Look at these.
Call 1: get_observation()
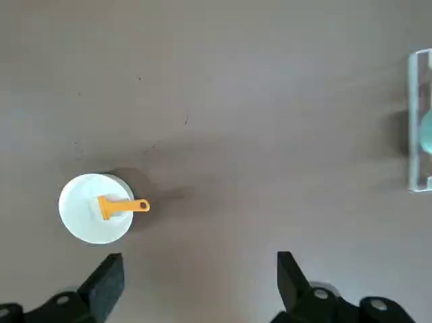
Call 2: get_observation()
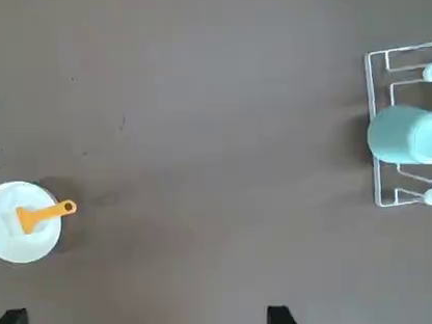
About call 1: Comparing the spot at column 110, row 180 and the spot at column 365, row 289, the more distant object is the spot at column 365, row 289.
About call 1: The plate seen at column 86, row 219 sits 18 inches from the camera.
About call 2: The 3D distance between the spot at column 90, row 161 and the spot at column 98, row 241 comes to 5 inches.
